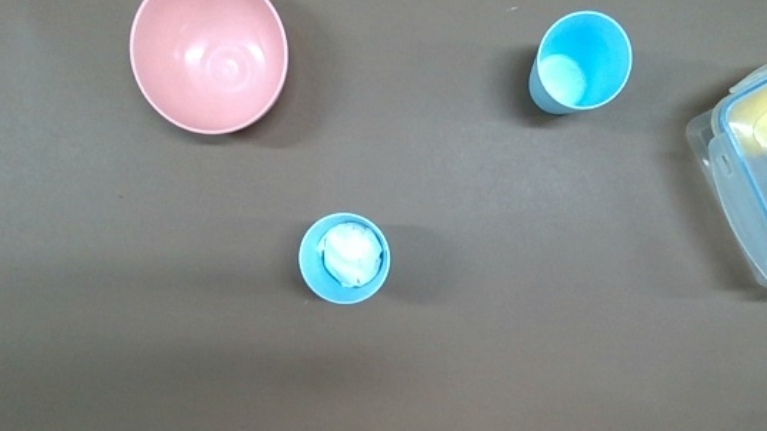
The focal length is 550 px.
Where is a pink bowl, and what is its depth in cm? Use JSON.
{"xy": [207, 36], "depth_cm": 49.7}
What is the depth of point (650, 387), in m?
0.57
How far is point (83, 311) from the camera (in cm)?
55.4
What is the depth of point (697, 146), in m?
0.53
